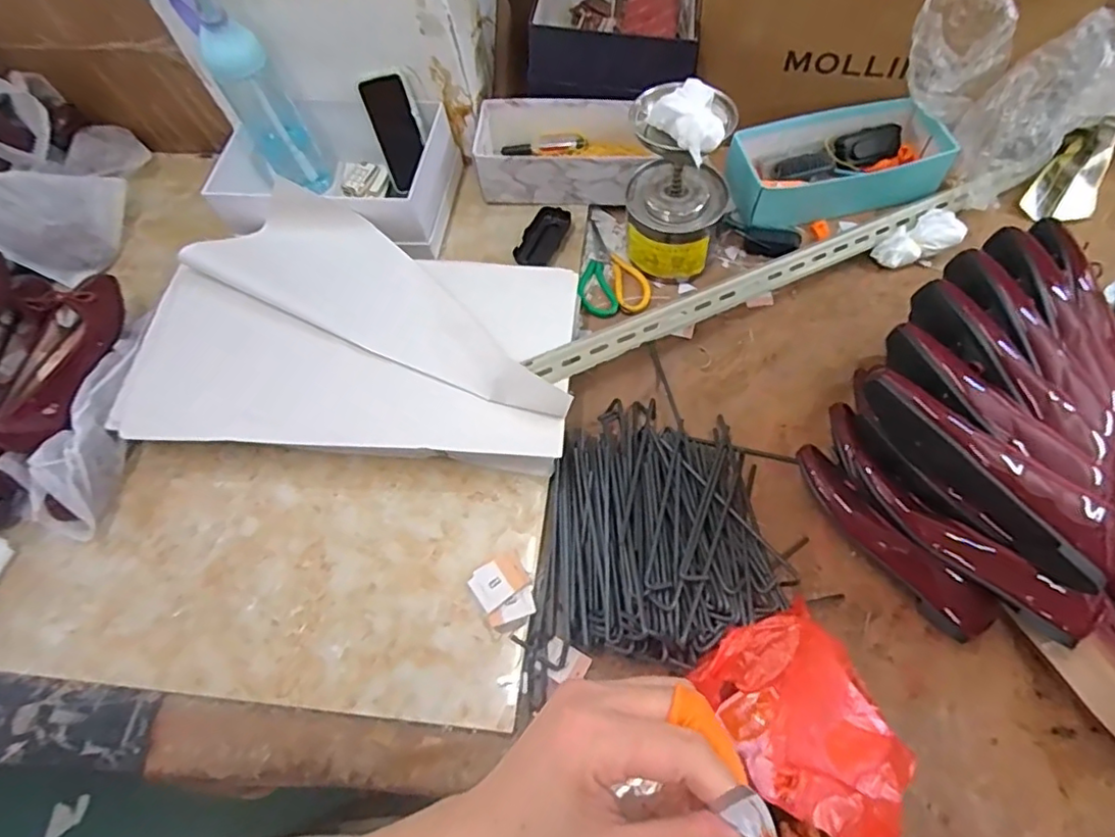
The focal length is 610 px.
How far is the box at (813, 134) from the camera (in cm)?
93.5
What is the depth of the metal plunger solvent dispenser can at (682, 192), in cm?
80.5
